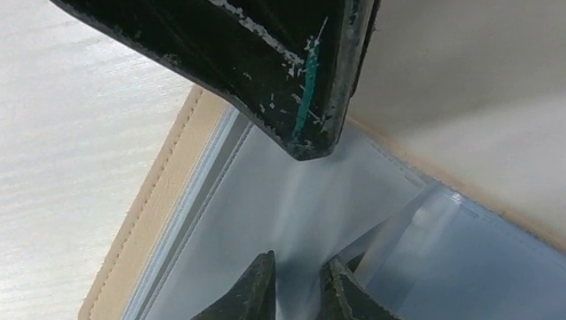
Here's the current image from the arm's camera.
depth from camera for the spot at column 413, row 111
Estimated at 15.1 cm.
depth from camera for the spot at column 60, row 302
Estimated at 16.9 cm.
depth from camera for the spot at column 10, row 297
Estimated at 17.1 cm.
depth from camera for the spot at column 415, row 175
Estimated at 15.0 cm.
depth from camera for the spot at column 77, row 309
Estimated at 16.8 cm.
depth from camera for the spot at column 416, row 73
Estimated at 15.0 cm.
